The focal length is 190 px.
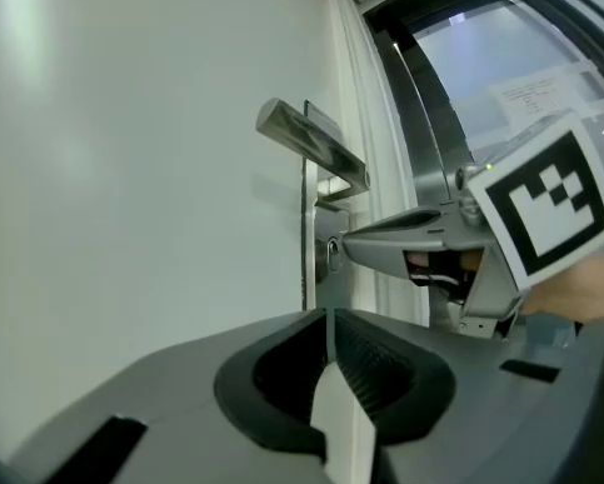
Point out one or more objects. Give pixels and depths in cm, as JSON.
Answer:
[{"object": "small key", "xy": [330, 258], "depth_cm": 20.1}]

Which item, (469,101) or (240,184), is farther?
(469,101)

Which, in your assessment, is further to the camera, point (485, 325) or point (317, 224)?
point (317, 224)

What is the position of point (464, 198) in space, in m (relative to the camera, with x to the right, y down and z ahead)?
(0.102, -0.025, 0.091)

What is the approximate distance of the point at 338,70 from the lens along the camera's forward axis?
0.302m

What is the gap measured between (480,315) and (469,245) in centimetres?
4.6

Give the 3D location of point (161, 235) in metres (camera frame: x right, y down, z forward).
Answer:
(-0.091, -0.002, 0.111)

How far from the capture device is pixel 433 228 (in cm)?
10.9

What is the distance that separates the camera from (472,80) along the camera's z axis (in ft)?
1.288

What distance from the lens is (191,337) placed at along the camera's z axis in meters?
0.116

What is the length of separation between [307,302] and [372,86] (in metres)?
0.435

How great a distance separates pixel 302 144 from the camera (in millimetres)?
118

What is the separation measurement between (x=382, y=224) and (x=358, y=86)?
0.305m

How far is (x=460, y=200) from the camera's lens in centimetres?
9.4

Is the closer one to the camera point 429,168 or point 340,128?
point 340,128

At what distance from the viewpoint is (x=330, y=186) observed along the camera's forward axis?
19.7 cm

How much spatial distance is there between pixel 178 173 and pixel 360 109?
302 millimetres

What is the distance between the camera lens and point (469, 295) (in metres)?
0.081
